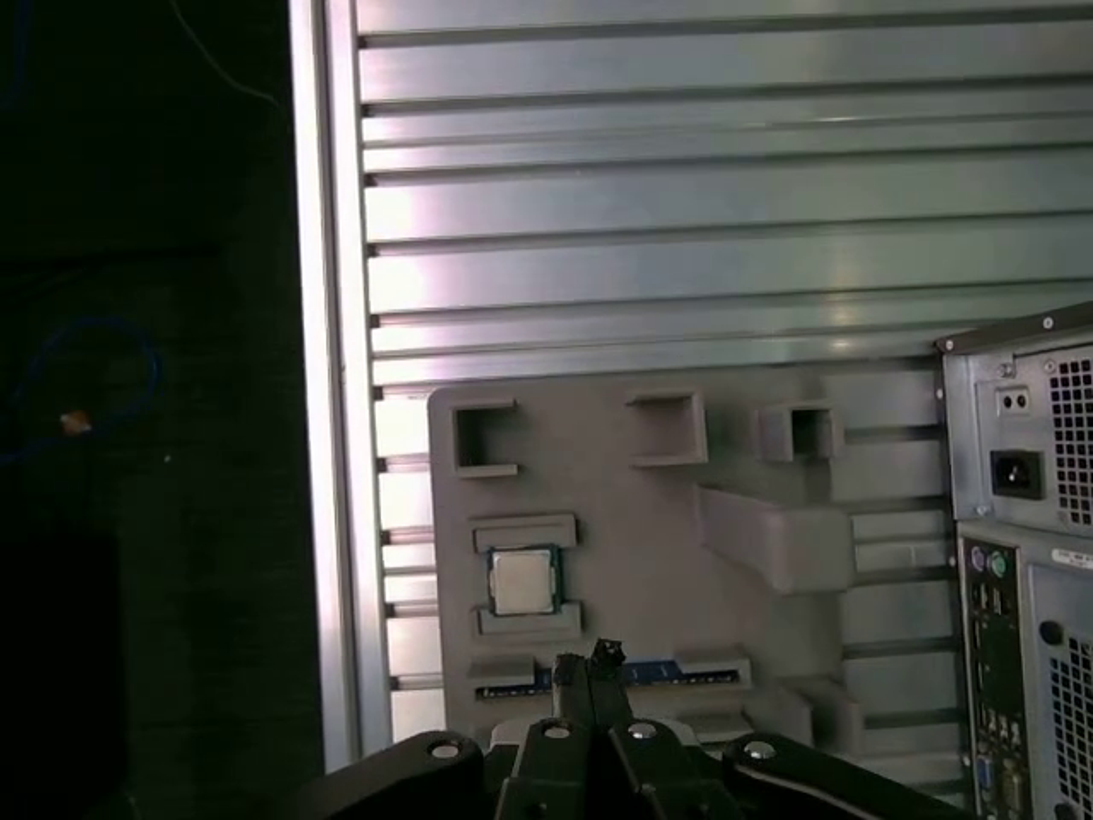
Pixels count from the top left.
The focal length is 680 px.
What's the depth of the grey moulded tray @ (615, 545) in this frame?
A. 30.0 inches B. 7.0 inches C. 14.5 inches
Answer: C.
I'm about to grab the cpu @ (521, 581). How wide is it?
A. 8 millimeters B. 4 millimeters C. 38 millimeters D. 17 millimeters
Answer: C.
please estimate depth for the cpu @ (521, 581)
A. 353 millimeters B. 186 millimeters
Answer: A.
